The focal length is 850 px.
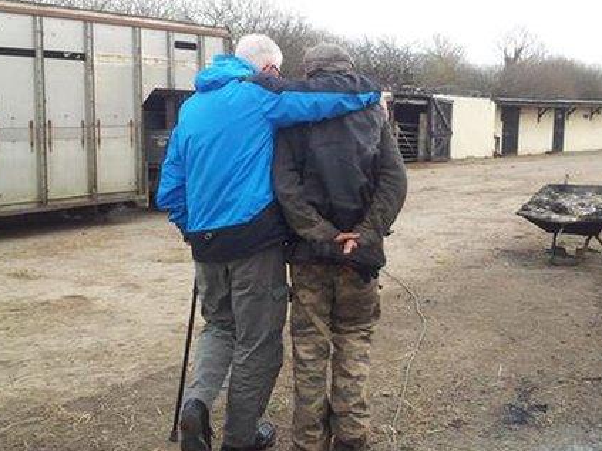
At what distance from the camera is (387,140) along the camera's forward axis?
401 cm

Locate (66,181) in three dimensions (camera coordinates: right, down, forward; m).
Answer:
(-3.34, -0.63, 12.08)

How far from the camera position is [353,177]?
12.7 feet

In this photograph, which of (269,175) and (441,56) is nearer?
(269,175)

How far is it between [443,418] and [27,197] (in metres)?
8.47

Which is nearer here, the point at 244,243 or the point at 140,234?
the point at 244,243

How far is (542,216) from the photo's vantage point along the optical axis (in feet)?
30.4

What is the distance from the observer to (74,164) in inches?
479

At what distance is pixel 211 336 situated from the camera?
13.3 ft

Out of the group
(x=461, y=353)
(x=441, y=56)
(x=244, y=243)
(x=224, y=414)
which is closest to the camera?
(x=244, y=243)

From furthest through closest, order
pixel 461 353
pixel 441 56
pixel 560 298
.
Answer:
pixel 441 56, pixel 560 298, pixel 461 353

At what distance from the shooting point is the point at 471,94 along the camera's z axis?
1387 inches

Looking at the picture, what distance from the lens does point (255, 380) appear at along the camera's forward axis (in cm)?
392

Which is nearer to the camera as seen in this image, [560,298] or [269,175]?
[269,175]

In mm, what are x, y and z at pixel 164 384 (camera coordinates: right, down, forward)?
(-833, 972, 5187)

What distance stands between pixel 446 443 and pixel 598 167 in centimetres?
2488

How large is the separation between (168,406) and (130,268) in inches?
190

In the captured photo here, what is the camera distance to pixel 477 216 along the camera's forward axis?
13802 millimetres

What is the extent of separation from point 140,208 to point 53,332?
8.88 meters

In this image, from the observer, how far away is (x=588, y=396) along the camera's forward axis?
494 centimetres

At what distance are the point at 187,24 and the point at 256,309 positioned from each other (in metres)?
10.8

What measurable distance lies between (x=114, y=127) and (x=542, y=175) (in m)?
14.4

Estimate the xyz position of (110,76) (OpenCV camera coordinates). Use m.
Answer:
(-2.81, -2.20, 12.52)
